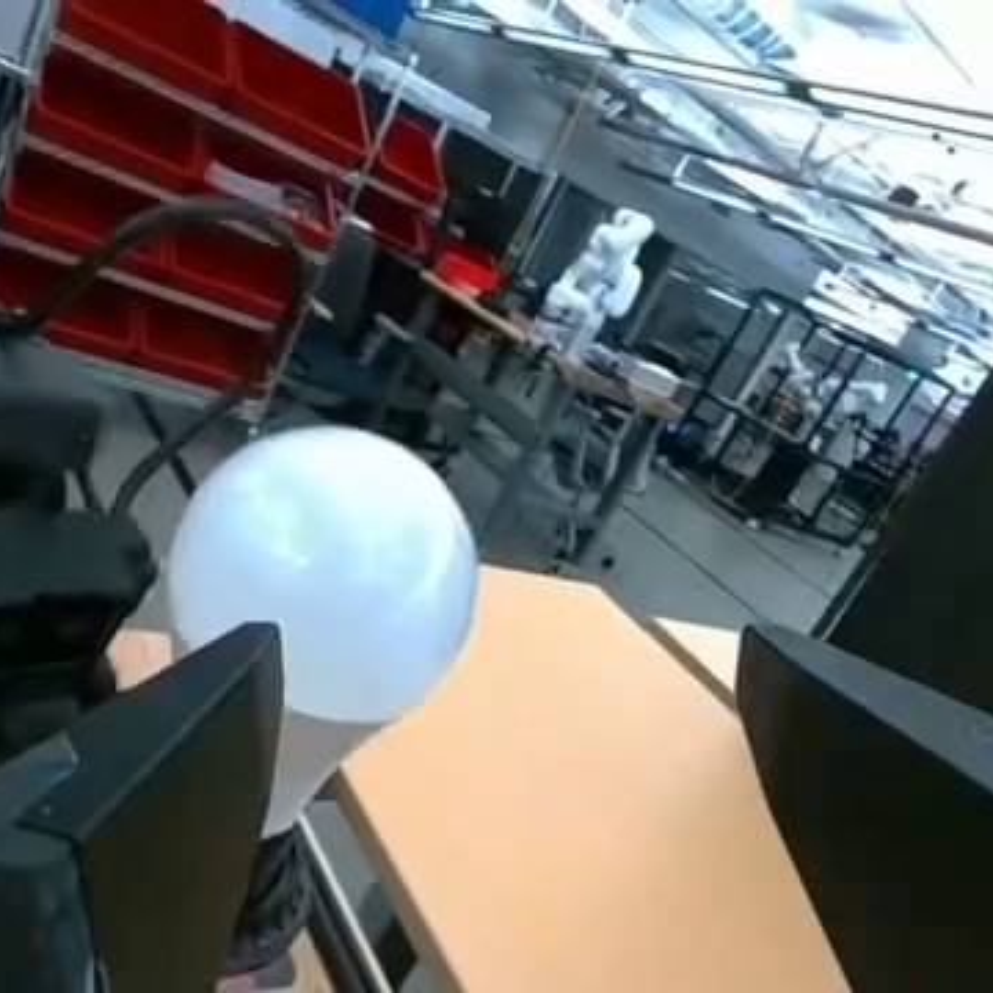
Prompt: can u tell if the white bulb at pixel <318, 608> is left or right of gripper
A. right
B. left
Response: B. left

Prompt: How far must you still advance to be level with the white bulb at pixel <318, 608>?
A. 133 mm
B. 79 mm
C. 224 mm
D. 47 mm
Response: D. 47 mm

